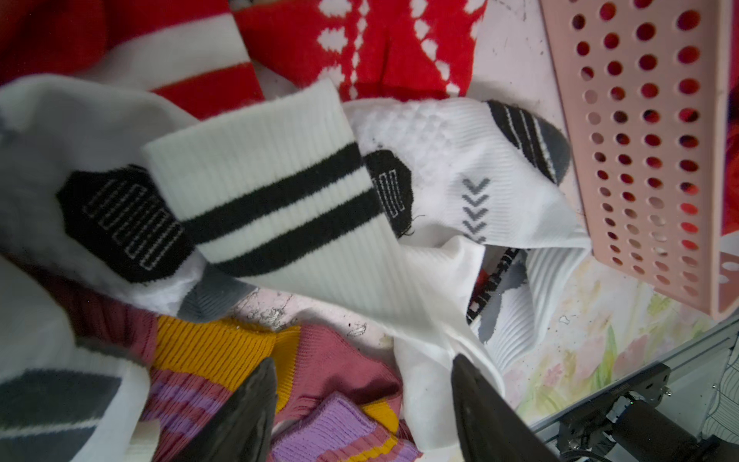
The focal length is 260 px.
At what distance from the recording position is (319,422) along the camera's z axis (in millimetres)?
185

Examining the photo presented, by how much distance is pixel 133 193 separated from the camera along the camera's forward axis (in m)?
0.100

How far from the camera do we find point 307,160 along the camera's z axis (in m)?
0.094

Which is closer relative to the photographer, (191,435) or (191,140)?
(191,140)

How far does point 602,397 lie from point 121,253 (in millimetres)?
510

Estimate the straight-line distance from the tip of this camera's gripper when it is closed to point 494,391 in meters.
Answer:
0.043

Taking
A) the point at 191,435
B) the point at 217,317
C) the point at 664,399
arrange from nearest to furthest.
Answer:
the point at 217,317 < the point at 191,435 < the point at 664,399

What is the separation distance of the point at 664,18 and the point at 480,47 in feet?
0.268

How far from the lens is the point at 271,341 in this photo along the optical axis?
16.4cm

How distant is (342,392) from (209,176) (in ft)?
0.573

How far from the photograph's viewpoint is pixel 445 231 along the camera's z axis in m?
0.158

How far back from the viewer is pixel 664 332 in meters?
0.355

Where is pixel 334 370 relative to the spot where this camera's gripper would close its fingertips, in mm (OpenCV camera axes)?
(-21, 48, 91)

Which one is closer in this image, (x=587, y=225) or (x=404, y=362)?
(x=404, y=362)

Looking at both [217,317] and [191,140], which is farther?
[217,317]

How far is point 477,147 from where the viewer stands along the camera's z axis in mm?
141

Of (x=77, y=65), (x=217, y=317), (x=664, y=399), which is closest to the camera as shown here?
(x=77, y=65)

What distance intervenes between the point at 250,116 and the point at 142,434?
0.141 metres

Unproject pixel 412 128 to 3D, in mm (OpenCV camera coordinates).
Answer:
(23, -44, 126)

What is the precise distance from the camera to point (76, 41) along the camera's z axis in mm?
79

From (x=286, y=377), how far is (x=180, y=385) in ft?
0.203

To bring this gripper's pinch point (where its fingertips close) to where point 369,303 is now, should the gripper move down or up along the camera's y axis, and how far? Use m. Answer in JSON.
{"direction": "up", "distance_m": 0.023}

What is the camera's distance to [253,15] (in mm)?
106

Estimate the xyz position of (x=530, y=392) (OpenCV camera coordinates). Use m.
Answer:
(0.188, 0.177, 0.291)

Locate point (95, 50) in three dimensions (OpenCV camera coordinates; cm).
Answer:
(-8.6, -5.3, 8.3)

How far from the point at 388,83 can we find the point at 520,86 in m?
0.109

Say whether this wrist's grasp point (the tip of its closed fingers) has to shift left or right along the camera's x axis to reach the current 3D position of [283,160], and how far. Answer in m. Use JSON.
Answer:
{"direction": "left", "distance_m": 0.029}
